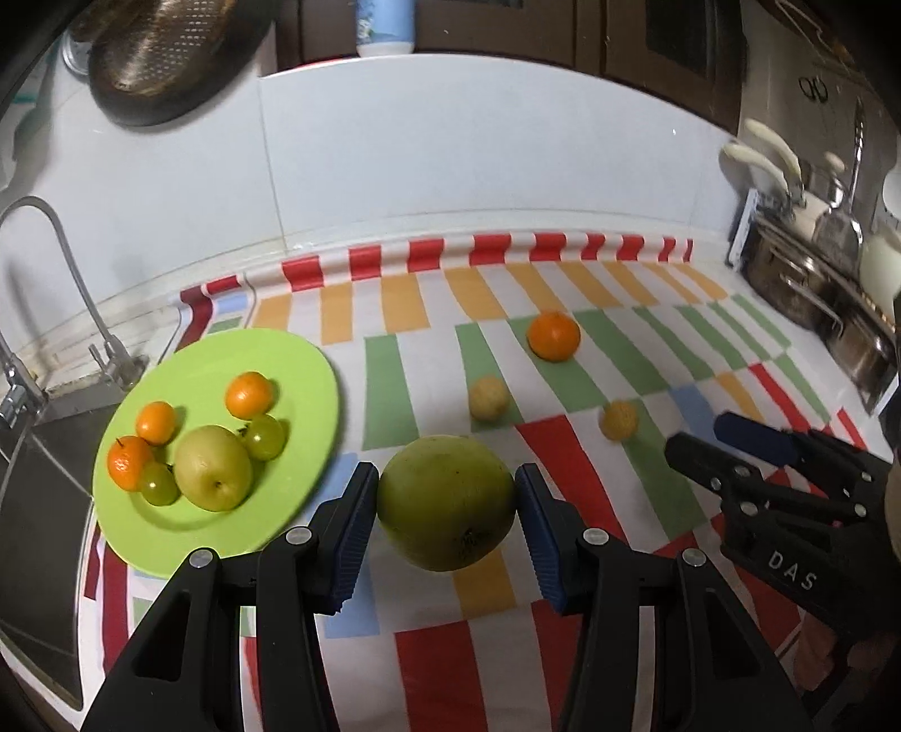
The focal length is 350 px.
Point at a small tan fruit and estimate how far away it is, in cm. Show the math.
Location: (489, 394)
Edge pixels: (489, 375), (489, 422)
Size in the image = 422 - 375 = 47 px
Physical size ≈ 3.0 cm
Distance = focal length · physical size / size in the image = 350 · 3.0 / 47 = 22.3 cm
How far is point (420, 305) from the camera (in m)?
0.323
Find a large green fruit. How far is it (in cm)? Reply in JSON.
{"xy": [445, 491], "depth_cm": 9.7}
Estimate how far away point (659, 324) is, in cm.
30.9
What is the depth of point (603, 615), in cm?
4.9
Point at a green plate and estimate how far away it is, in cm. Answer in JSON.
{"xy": [183, 522], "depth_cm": 15.5}
